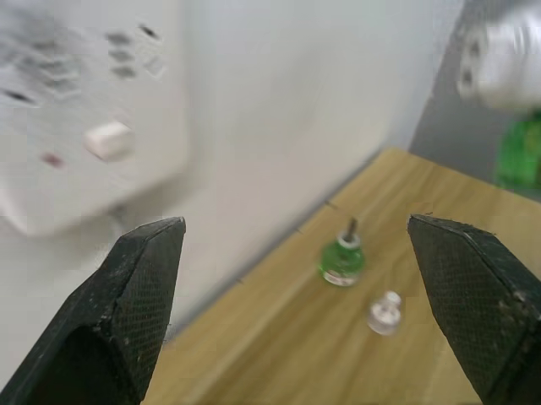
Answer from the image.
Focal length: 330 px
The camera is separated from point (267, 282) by 34.4 cm.
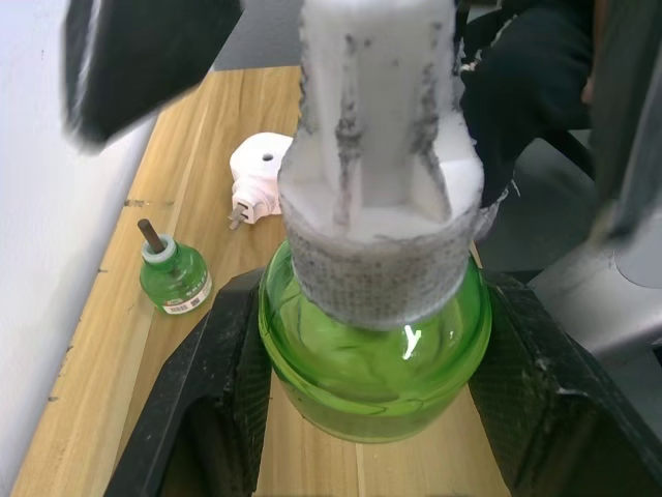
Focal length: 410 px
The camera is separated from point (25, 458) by 23.3 cm.
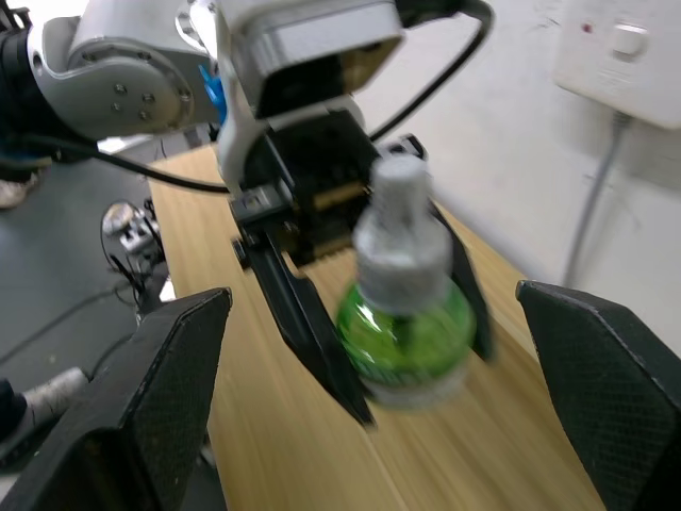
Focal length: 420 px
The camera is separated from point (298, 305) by 13.9 cm.
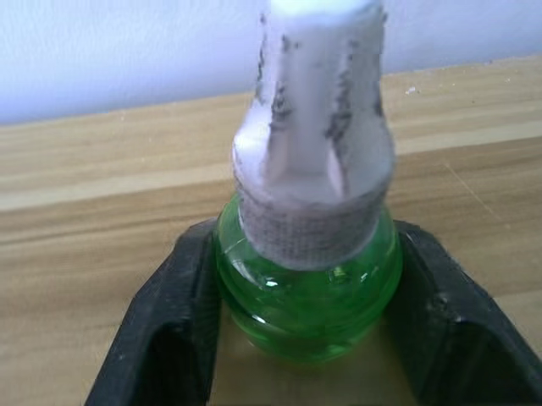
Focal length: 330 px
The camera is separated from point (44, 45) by 16.3 cm.
